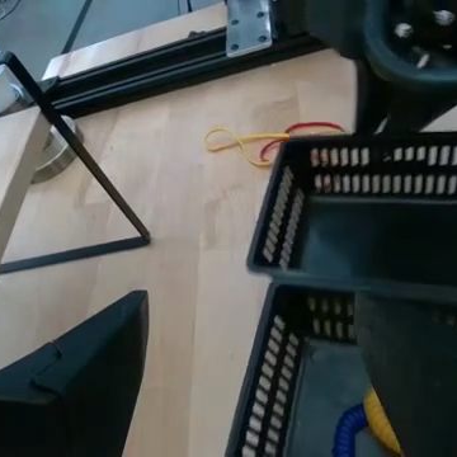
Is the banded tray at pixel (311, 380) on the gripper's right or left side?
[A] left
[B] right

[B] right

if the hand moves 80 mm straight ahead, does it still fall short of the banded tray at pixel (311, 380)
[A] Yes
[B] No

[A] Yes

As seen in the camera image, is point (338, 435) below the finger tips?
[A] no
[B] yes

[B] yes

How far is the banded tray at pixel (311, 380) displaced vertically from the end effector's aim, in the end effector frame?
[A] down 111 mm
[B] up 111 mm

[A] down 111 mm

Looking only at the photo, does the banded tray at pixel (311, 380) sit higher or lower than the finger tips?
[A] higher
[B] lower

[B] lower

